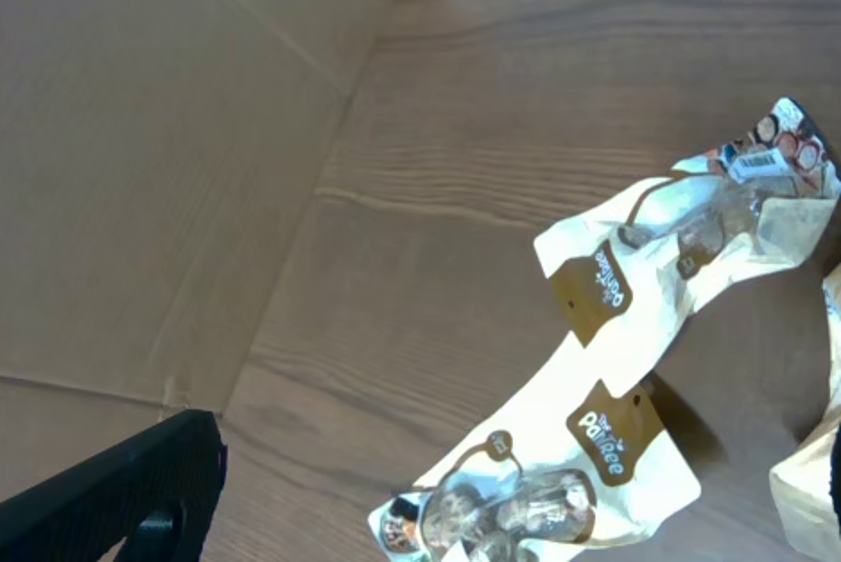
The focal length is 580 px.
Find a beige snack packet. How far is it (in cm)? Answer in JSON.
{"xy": [718, 223], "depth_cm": 40.5}
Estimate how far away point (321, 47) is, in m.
0.662
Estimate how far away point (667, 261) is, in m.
0.391
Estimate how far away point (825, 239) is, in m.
0.397
